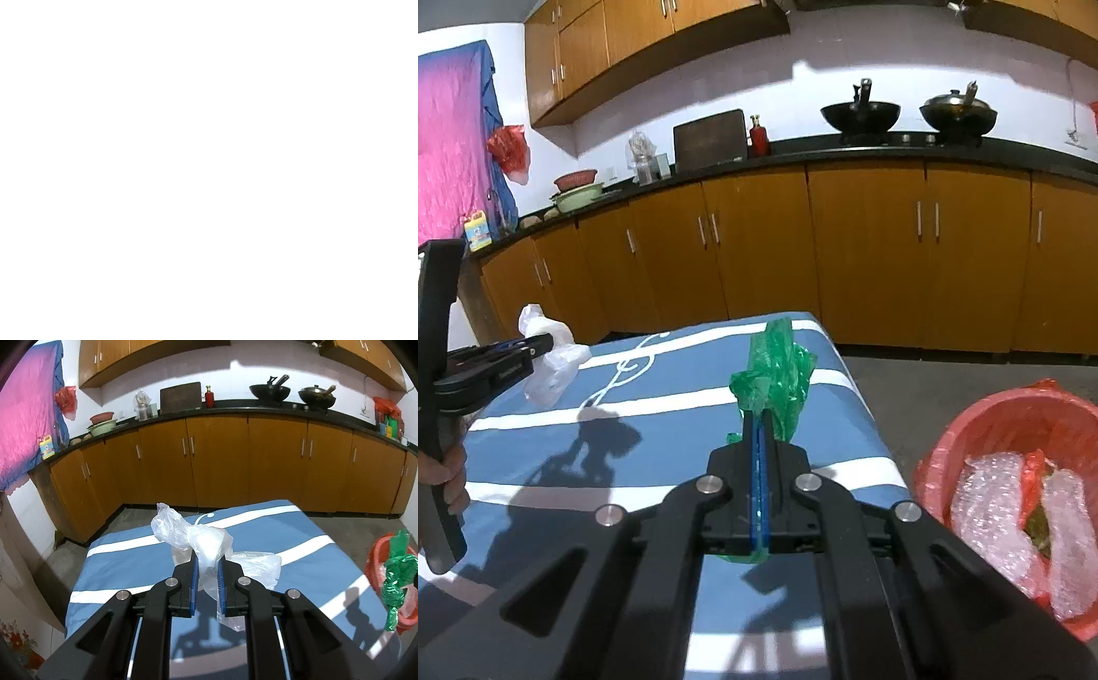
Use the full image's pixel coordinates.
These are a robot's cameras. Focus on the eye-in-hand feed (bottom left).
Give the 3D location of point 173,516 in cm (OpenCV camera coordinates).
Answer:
(-3.0, 0.6, 13.3)

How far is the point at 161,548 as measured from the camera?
1.035 feet

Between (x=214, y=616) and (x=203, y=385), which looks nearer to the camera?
(x=214, y=616)

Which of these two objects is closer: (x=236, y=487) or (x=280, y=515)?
(x=280, y=515)

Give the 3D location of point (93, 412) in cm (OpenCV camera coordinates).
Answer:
(-139.8, -118.5, 130.9)

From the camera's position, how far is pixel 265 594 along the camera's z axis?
0.067 meters

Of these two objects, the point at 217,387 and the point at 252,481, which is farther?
the point at 217,387

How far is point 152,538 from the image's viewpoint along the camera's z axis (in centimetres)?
34.1

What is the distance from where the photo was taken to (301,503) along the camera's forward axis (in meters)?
1.052

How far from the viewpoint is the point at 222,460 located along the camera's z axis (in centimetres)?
100.0

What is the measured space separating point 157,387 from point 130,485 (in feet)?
3.447

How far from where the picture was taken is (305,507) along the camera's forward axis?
106.4 cm

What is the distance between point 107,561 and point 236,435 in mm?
912

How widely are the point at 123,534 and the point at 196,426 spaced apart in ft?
2.656

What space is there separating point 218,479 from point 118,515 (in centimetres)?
101.1

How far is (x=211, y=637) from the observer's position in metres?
0.165

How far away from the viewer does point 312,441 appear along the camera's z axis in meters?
0.786
